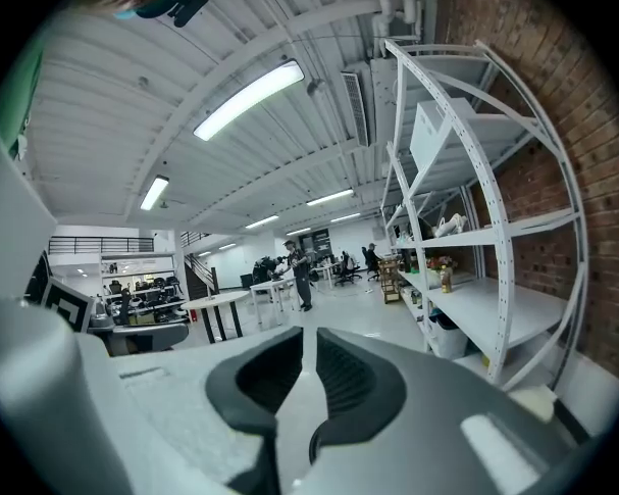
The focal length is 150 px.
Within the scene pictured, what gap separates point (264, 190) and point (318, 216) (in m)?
2.164

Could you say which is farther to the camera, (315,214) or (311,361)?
(315,214)

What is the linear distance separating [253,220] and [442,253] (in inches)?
193.33

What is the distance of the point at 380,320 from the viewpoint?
6.447ft

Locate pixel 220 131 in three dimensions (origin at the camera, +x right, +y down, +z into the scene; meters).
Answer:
(-1.170, -1.554, 1.595)

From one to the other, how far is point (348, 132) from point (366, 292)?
3457 mm

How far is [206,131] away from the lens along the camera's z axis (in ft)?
3.901

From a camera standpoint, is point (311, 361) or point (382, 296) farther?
point (382, 296)

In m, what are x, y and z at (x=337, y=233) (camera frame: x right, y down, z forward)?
(0.949, -0.495, 5.232)

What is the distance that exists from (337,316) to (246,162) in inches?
123.45

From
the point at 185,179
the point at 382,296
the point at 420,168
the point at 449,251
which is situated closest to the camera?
the point at 420,168

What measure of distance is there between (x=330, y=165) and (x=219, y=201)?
276.5cm

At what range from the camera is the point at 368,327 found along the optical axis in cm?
188.9

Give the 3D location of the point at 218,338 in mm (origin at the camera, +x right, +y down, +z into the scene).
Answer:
(-1539, 1529, 2136)

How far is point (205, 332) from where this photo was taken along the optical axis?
2.460 metres

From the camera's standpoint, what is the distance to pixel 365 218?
5.065 m

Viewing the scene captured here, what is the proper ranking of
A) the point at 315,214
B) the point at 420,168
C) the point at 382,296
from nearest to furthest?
the point at 420,168 < the point at 382,296 < the point at 315,214

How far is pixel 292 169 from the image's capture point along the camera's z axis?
267.8cm

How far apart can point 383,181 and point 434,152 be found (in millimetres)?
4095

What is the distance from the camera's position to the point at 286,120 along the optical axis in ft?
5.664

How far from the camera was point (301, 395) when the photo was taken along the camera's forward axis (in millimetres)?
923

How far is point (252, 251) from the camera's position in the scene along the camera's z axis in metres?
4.898

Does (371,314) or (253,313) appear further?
(253,313)
